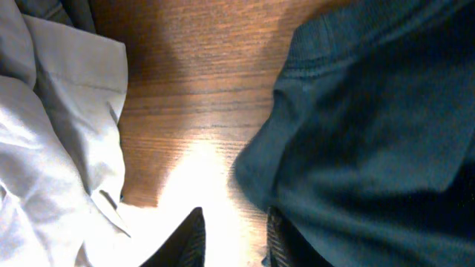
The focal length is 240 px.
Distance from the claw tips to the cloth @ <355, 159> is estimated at 67 millimeters.
